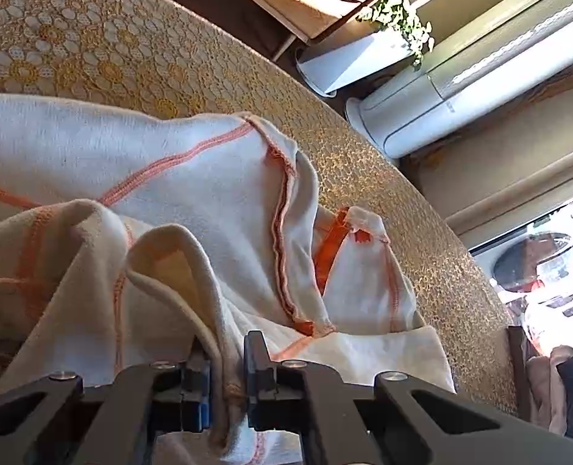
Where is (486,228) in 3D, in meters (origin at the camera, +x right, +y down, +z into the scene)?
(0.800, -0.015, 1.717)

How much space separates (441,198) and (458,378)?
144.5cm

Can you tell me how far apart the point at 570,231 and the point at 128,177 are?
216.1cm

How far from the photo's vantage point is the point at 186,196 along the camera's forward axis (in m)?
0.278

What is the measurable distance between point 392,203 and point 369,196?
5.6cm

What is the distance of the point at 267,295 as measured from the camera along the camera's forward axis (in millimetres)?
294

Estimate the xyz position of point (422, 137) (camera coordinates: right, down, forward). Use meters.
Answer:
(0.556, -0.381, 1.786)

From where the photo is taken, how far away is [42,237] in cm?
17.4

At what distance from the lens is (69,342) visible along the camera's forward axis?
0.152m

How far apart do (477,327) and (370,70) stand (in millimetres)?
1270

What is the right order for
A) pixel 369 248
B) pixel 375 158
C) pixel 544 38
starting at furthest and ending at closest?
pixel 544 38 > pixel 375 158 > pixel 369 248

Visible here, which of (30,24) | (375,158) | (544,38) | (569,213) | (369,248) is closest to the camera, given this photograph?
(30,24)

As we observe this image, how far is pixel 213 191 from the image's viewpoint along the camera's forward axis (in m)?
0.296

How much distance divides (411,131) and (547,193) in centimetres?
60.0

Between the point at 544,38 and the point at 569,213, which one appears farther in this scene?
the point at 569,213

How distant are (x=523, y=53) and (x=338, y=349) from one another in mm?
1566

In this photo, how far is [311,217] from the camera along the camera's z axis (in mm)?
355

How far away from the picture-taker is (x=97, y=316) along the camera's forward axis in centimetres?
15.6

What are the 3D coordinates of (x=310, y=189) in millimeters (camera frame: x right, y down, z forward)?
(19, -33, 359)

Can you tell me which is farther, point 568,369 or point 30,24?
point 568,369

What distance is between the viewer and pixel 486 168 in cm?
173.6

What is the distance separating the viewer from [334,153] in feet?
1.595
